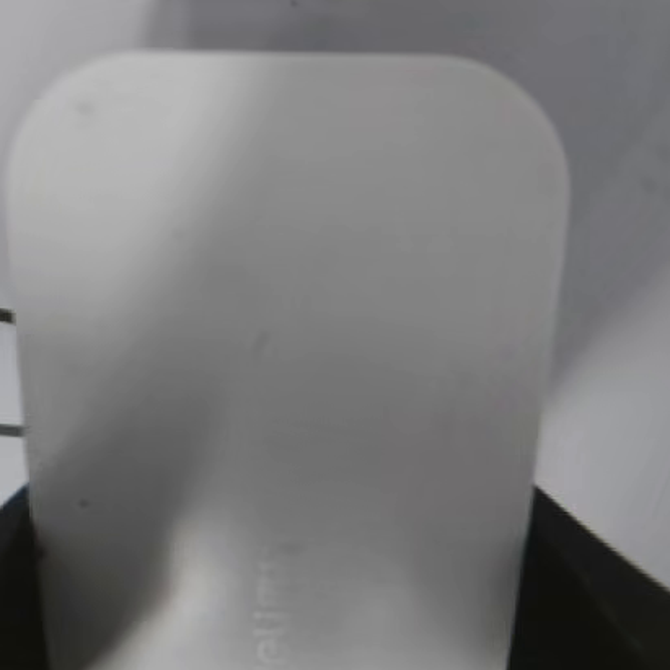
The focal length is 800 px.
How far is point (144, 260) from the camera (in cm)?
9.4
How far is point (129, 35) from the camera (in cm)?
13.6
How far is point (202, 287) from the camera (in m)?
0.095
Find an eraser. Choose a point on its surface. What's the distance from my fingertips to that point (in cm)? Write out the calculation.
Where the fingertips would meet: at (273, 524), depth ≈ 12.1 cm
Eraser: at (286, 405), depth ≈ 9.8 cm
Ahead = object depth − fingertip depth = 9.8 − 12.1 = -2.3 cm
Right of the fingertips ≈ 0.2 cm
Down from the fingertips ≈ -1.9 cm
Straight-line distance = √(ahead² + right² + down²) = √((-2.3)² + 0.2² + (-1.9)²) = 3.0 cm
